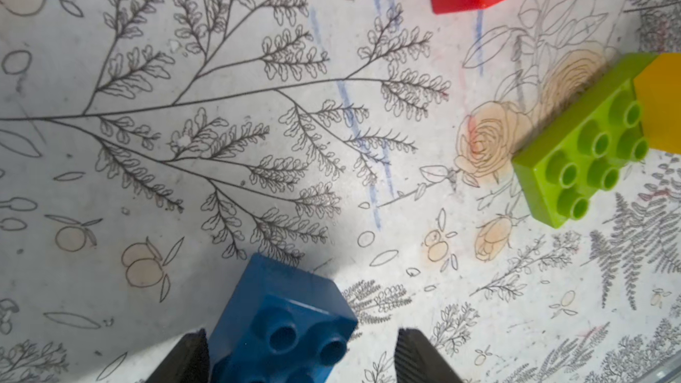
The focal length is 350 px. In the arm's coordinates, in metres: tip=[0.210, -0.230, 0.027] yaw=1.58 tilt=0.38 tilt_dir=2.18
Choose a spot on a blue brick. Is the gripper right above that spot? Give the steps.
Blue brick: at (281, 314)
Where the gripper would land: (297, 345)
Gap right in the picture ≈ -0.005 m
Gap up in the picture ≈ 0.013 m
Picture right, in the arm's axes = (cos(yaw), sin(yaw)) = (cos(1.58), sin(1.58)) = (-0.009, 1.000)
Picture up, in the arm's axes = (-sin(yaw), cos(yaw)) = (-1.000, -0.009)
Move = gap right × picture right + gap up × picture up = -0.005 × (-0.009, 1.000) + 0.013 × (-1.000, -0.009) = (-0.013, -0.005) m
Target = tip + move = (0.210, -0.230) + (-0.013, -0.005) = (0.197, -0.235) m
Distance to move = √((-0.013)² + (-0.005)²) = 0.014 m
Lined up (within 0.02 m)? 0.014 < 0.02, so yes
